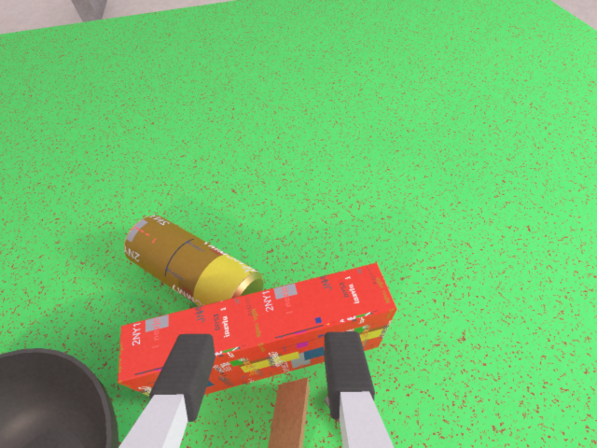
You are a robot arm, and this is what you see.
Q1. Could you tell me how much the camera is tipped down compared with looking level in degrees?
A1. 54 degrees.

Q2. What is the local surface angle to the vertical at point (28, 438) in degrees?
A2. 79 degrees.

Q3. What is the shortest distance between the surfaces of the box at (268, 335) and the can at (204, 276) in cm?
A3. 0.8 centimeters.

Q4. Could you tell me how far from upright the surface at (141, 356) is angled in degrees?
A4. 90 degrees.

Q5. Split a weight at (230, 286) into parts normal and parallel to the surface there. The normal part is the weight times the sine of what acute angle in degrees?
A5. 83 degrees.

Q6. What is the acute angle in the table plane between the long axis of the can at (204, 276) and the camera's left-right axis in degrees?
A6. 32 degrees.

